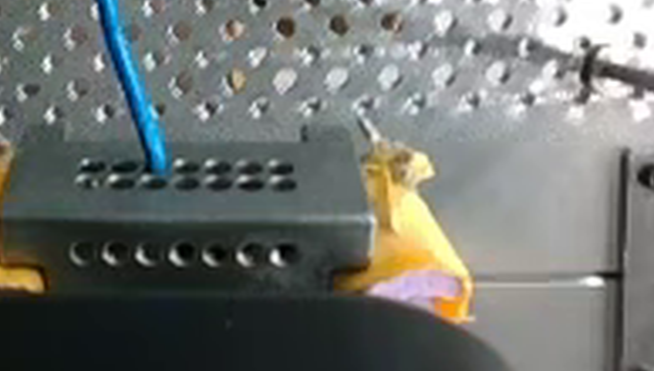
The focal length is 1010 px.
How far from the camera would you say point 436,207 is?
404mm

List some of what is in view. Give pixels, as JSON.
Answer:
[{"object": "connector", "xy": [180, 204]}]

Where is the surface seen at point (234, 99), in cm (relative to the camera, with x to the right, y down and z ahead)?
(-3.5, -3.3, 38.7)

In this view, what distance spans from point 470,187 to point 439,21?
6.5cm

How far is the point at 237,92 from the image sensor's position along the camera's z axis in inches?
15.22

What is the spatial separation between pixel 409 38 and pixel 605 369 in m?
0.15

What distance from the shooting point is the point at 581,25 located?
0.39 metres

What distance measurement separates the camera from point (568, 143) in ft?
1.32

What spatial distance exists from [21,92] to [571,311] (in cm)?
23.2

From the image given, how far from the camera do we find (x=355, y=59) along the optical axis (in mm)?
389

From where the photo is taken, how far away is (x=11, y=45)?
0.37 m

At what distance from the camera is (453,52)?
39.2 centimetres

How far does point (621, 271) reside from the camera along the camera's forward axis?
0.42 m

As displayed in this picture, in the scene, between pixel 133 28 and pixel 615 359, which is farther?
pixel 615 359

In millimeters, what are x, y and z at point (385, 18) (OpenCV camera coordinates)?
(22, -63, 387)

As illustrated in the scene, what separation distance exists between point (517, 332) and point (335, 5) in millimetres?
148
